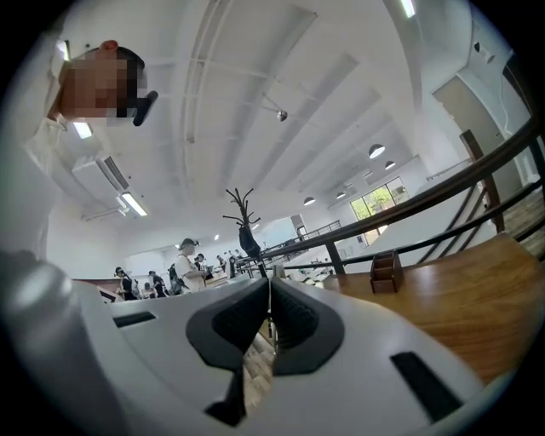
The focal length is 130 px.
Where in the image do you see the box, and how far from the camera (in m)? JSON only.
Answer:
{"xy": [386, 271], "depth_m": 0.409}

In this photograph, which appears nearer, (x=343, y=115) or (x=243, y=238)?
(x=243, y=238)

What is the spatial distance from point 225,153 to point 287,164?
244.8 centimetres

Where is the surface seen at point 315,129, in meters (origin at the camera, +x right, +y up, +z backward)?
(1.355, 2.696, -3.429)

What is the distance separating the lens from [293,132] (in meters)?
3.420

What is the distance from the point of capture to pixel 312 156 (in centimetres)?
465.1

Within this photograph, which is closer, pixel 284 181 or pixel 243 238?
pixel 243 238

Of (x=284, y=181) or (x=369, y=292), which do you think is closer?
(x=369, y=292)

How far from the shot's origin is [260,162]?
431.1 cm

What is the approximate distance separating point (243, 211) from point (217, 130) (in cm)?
251.9

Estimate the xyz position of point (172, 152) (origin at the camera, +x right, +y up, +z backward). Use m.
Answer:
(-2.370, 1.516, -2.453)

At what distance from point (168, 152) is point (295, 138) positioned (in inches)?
138.04

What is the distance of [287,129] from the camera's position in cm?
331.4

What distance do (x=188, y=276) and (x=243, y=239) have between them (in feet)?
4.205

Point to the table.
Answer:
(460, 315)

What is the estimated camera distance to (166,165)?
105.51 inches

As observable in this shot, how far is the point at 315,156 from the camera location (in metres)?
4.625

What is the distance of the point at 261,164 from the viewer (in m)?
4.471

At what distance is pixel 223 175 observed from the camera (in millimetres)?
4142
